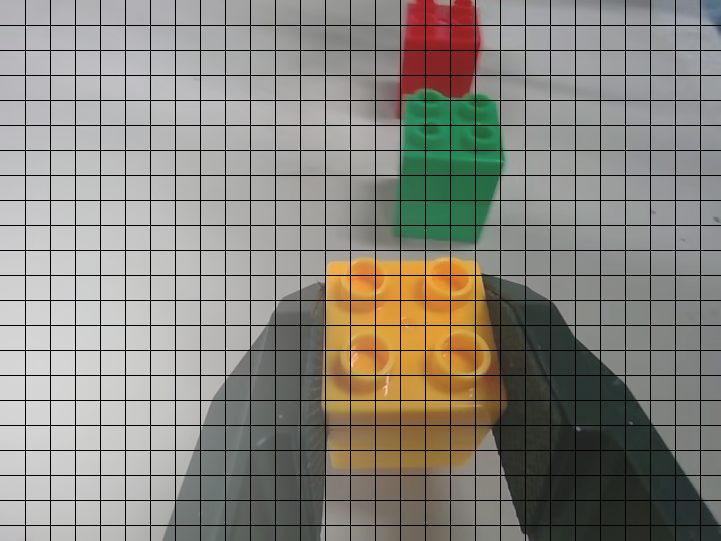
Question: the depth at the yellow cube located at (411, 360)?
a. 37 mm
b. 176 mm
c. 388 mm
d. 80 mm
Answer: d.

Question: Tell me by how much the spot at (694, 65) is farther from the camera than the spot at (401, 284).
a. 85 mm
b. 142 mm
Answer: b.

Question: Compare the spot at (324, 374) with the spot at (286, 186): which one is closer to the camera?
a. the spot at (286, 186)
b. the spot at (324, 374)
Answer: b.

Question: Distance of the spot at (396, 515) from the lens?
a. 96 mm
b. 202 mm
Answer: a.

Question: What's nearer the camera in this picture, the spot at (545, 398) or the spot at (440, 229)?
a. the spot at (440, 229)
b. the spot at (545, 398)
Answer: b.

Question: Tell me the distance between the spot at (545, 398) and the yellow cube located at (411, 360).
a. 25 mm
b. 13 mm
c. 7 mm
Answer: a.

